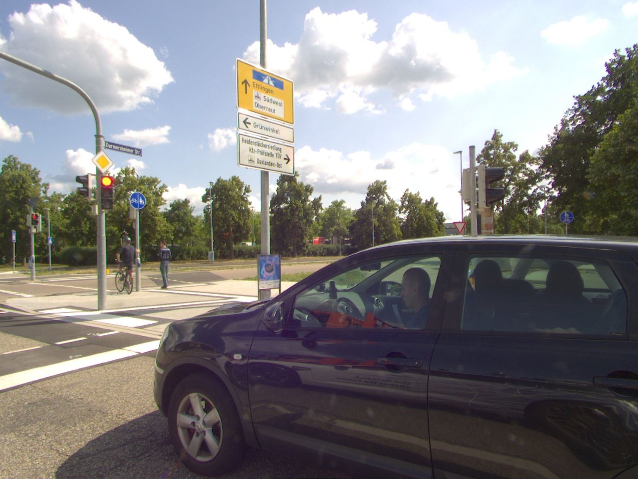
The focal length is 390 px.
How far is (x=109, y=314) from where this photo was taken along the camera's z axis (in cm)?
888

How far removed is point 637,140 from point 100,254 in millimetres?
45157

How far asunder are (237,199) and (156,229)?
991 centimetres

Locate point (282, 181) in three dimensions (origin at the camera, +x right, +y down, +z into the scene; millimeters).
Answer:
(-5086, -7598, 53663)

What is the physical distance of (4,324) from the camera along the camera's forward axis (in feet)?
25.9

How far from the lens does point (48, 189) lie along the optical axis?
51846 mm

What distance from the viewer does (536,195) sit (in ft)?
118

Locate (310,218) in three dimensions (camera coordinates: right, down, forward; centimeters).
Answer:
(-113, -261, 5165)

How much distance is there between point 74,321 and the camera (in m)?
8.18

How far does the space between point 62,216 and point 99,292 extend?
1872 inches

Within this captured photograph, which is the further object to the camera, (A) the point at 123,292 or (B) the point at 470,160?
(A) the point at 123,292

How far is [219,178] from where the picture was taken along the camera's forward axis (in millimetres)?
45168

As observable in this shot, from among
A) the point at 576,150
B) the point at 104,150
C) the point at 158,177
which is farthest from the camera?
the point at 158,177

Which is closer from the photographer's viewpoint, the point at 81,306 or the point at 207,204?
the point at 81,306

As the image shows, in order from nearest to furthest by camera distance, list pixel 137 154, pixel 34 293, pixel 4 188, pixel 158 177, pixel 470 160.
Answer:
pixel 470 160 < pixel 137 154 < pixel 34 293 < pixel 158 177 < pixel 4 188

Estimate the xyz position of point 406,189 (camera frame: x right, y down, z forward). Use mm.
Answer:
(16791, -9201, 75325)

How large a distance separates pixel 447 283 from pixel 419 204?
2948 inches

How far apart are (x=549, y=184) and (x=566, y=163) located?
130 inches

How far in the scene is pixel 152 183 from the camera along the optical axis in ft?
138

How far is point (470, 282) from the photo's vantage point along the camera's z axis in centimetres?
191

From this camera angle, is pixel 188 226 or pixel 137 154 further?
pixel 188 226

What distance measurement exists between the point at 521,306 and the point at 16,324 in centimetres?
922

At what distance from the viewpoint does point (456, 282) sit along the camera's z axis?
6.43 ft
